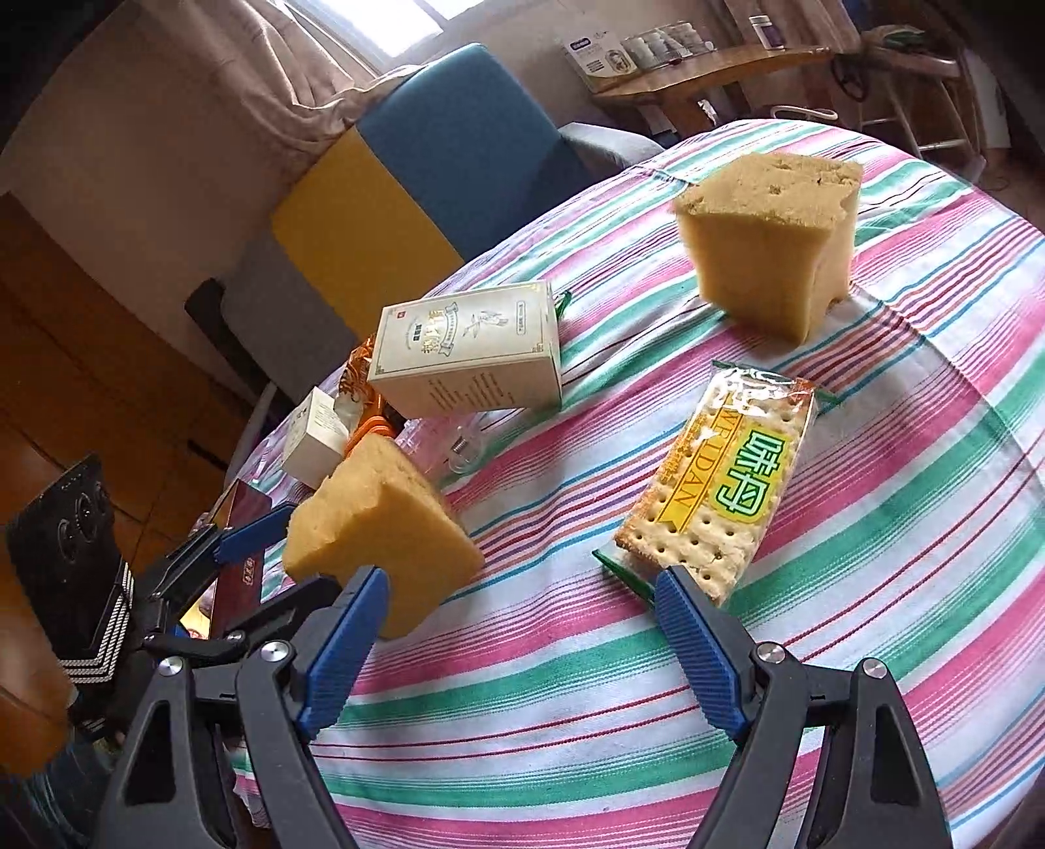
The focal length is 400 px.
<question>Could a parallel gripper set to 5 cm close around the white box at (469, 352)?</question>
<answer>No</answer>
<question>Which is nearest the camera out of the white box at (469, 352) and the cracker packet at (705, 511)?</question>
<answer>The cracker packet</answer>
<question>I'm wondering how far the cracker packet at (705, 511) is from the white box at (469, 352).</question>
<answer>Roughly 5.0 in</answer>
